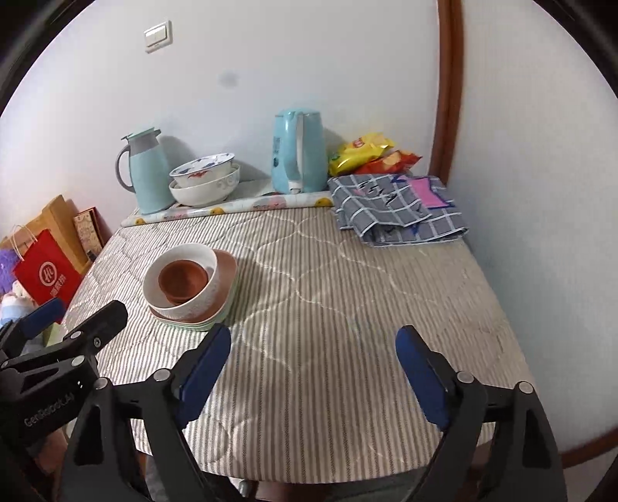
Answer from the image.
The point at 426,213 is 3.7 centimetres above the table.
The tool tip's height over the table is 16.7 centimetres.
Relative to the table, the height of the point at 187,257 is 6.4 centimetres.
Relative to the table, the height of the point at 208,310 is 4.0 centimetres.
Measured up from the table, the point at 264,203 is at 2.0 centimetres.
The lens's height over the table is 28.4 centimetres.
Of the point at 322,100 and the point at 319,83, the point at 319,83 is higher.
